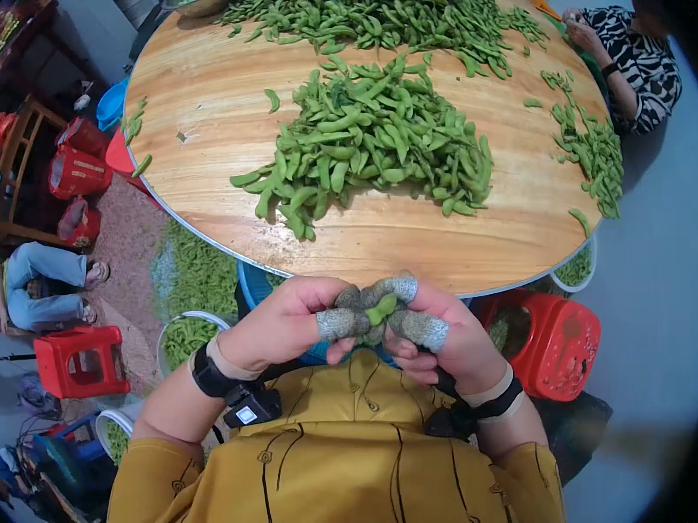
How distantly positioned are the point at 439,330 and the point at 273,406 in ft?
0.531

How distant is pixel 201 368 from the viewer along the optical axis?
21.4 centimetres

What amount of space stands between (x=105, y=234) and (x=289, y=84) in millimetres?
1540

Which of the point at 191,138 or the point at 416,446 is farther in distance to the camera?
the point at 191,138

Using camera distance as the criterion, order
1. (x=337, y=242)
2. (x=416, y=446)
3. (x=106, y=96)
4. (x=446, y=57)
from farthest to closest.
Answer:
(x=106, y=96)
(x=446, y=57)
(x=337, y=242)
(x=416, y=446)

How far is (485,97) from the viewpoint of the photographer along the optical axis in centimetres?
32.2

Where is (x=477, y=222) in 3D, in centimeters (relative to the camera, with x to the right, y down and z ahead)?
(15.7, -4.5, 29.8)

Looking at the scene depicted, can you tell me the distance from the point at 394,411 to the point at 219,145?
0.405 m

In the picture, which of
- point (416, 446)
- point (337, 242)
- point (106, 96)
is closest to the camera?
point (416, 446)

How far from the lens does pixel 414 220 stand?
29.8 cm

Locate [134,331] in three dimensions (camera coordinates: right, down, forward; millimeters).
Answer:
(-1097, 377, 1032)

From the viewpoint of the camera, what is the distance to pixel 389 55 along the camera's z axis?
1.083 ft

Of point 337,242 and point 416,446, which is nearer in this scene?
point 416,446

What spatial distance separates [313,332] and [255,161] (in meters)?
0.224

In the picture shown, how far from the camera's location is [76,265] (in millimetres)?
913

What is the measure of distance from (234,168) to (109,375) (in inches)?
54.74

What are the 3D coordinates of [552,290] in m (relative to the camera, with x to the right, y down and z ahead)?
(1.068, 0.154, 1.096)

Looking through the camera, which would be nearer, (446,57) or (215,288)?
(446,57)

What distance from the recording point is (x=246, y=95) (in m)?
0.317

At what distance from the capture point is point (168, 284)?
105.0cm

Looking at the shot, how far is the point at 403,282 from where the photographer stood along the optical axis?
21.2 cm

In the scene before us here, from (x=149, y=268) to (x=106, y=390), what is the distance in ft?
2.460

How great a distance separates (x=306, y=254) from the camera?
29.4 centimetres
